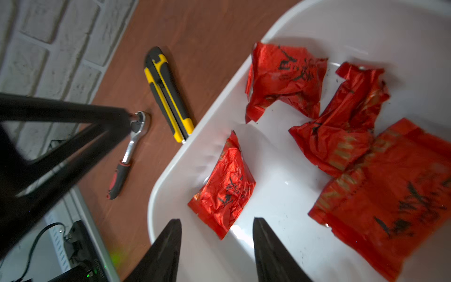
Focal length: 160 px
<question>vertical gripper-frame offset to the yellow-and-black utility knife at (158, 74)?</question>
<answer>Up 6 centimeters</answer>
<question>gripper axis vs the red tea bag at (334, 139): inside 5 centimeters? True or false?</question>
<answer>False</answer>
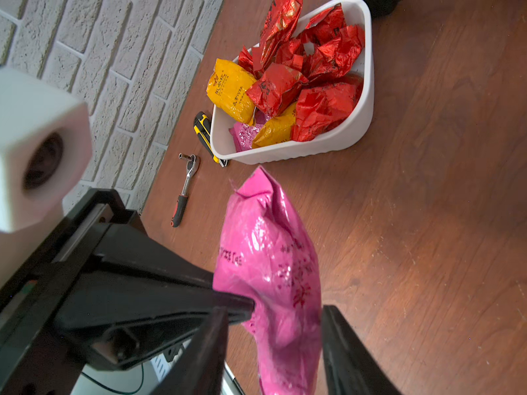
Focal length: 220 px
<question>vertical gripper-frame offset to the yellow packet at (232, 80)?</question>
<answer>Up 8 centimeters</answer>
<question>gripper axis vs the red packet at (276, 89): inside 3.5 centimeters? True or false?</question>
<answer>False</answer>
